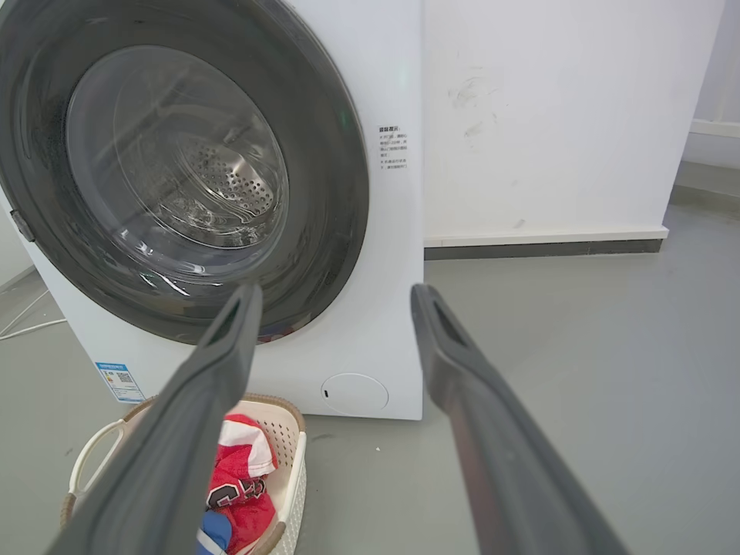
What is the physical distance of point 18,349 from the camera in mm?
946

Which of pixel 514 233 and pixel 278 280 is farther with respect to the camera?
pixel 514 233

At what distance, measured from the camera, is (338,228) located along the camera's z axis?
0.432 m

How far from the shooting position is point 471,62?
0.895 m

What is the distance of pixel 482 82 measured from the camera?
0.918m

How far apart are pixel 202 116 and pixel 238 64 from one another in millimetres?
115

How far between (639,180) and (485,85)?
0.474 metres

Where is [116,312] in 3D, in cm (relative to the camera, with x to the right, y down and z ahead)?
(-38.9, 5.4, 54.0)

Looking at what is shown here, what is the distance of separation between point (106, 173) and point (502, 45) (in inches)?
33.76

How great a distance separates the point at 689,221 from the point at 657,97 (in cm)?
52.2

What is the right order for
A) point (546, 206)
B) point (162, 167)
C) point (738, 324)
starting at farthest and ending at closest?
point (546, 206)
point (738, 324)
point (162, 167)

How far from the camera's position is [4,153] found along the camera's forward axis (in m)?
0.414

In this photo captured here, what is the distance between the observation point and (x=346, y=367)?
612 millimetres

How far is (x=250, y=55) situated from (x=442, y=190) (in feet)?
2.552

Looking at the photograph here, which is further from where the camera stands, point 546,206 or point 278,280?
point 546,206

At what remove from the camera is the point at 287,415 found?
566 mm

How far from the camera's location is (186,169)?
19.33 inches

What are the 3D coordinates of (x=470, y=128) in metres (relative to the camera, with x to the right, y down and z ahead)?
(0.248, -0.374, 0.974)

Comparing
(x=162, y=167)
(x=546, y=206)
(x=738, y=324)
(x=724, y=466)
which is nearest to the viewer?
(x=162, y=167)

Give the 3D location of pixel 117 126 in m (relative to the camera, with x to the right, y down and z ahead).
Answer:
(-0.331, -0.199, 0.457)

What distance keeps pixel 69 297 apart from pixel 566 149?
112.8 centimetres

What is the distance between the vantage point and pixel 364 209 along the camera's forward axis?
0.414 meters

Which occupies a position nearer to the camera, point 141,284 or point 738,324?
point 141,284
